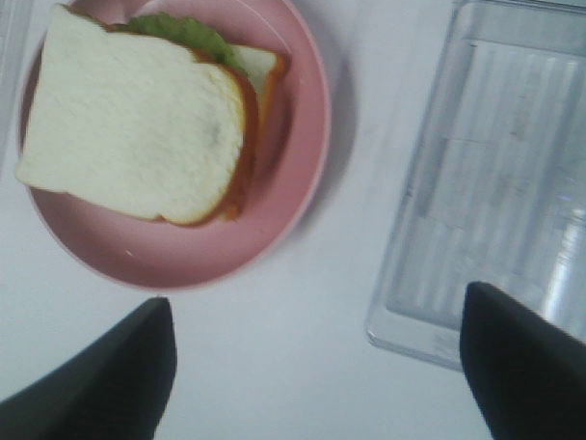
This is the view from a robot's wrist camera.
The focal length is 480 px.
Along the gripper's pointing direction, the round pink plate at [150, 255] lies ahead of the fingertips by 18.7 cm.
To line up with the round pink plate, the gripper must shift left.
